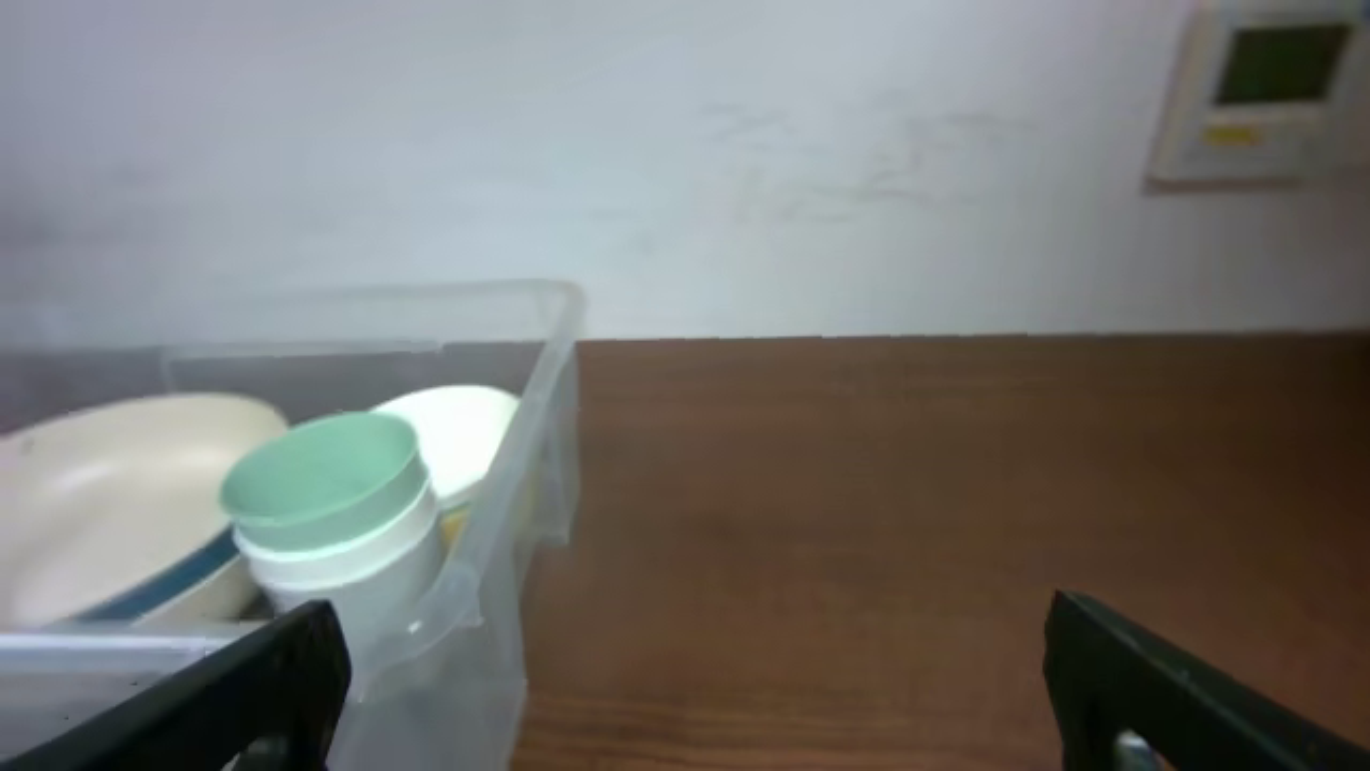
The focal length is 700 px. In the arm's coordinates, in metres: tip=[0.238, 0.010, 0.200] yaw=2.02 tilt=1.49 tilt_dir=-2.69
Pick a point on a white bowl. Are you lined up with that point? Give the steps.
White bowl: at (116, 538)
Spot straight below the gripper: below the image
Offset right in the image ≈ -0.334 m
Offset up in the image ≈ 0.238 m
Image right, in the arm's axes = (cos(yaw), sin(yaw)) = (cos(2.02), sin(2.02)) = (-0.434, 0.901)
Image up, in the arm's axes = (-sin(yaw), cos(yaw)) = (-0.901, -0.434)
Move = offset right · image right + offset up · image up = -0.334 · (-0.434, 0.901) + 0.238 · (-0.901, -0.434) = (-0.069, -0.404) m
New position = tip + move = (0.238, 0.010) + (-0.069, -0.404) = (0.169, -0.394) m
Distance to move = √((-0.069)² + (-0.404)²) = 0.410 m
Lined up (within 0.02 m)? 0.410 ≥ 0.02, so no
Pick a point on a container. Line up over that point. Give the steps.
Container: at (326, 352)
Spot straight below the gripper: below the image
Offset right in the image ≈ -0.235 m
Offset up in the image ≈ 0.337 m
Image right, in the arm's axes = (cos(yaw), sin(yaw)) = (cos(2.02), sin(2.02)) = (-0.434, 0.901)
Image up, in the arm's axes = (-sin(yaw), cos(yaw)) = (-0.901, -0.434)
Move = offset right · image right + offset up · image up = -0.235 · (-0.434, 0.901) + 0.337 · (-0.901, -0.434) = (-0.202, -0.358) m
New position = tip + move = (0.238, 0.010) + (-0.202, -0.358) = (0.036, -0.348) m
Distance to move = √((-0.202)² + (-0.358)²) = 0.411 m
Lined up before the move (within 0.02 m)? 0.411 ≥ 0.02, so no
